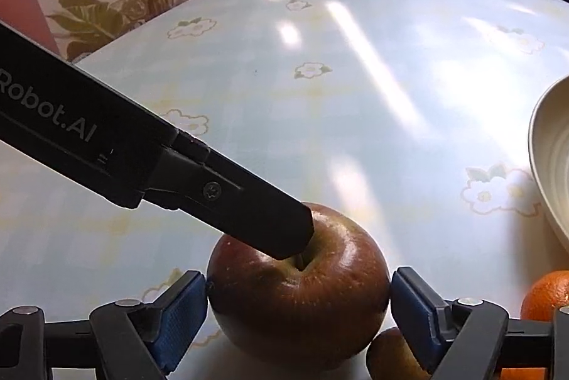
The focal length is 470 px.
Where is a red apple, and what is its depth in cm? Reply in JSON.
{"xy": [312, 309], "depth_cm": 12.3}
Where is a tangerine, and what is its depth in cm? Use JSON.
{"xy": [559, 289], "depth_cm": 15.7}
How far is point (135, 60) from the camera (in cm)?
39.0
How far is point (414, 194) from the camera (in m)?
0.241
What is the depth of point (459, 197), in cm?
23.4
